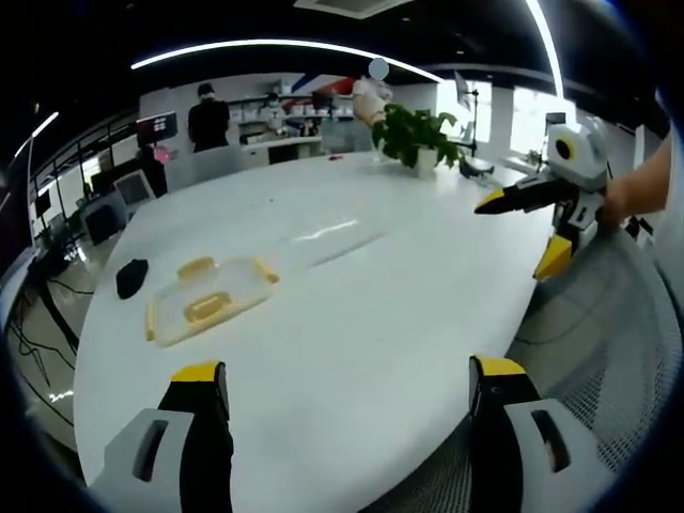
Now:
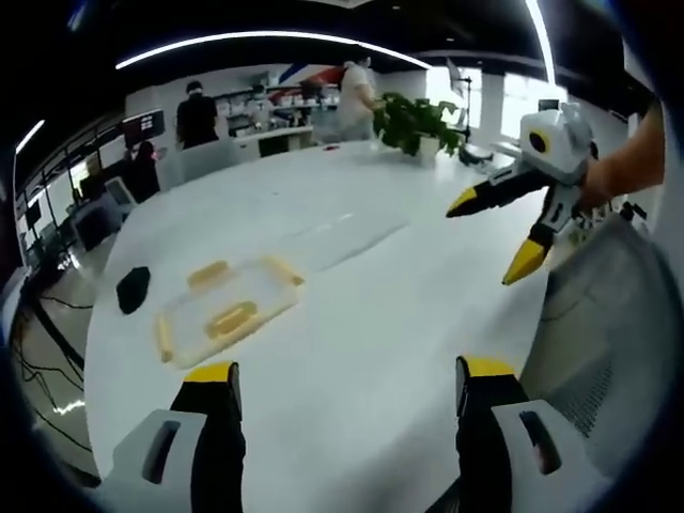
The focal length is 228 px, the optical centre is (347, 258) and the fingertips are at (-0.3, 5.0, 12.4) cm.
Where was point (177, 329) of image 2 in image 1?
[162, 313]
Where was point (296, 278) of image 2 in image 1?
[272, 276]
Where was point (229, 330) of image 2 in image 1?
[205, 316]
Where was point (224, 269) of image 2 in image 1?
[210, 264]
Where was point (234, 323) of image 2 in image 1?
[210, 310]
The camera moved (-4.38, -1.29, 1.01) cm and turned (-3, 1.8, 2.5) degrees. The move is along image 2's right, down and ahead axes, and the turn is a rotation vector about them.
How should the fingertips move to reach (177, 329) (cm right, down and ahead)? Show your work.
Match in image 1: (162, 313)
Lens distortion: too large to triangulate
Depth: about 21.5 cm
Right of the camera: about -21.3 cm
Down from the camera: about 8.9 cm
Offset = (right, down, depth) - fingertips = (-21.3, 8.9, 21.5) - (-0.3, 5.0, 12.4) = (-21.0, 3.9, 9.1) cm
If I closed now, would that point be between the fingertips? no
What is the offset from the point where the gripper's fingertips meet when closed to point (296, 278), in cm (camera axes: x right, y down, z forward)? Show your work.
Match in image 1: (272, 276)
Lens distortion: too large to triangulate
Depth: about 28.0 cm
Right of the camera = (x - centre x) * depth / focal length = (296 - 347) * 28.0 / 228 = -6.3 cm
Down from the camera = (y - centre y) * depth / focal length = (278 - 258) * 28.0 / 228 = 2.5 cm
Offset = (right, down, depth) - fingertips = (-6.3, 2.5, 28.0) - (-0.3, 5.0, 12.4) = (-6.0, -2.5, 15.6) cm
If I closed now, would that point be between the fingertips? no
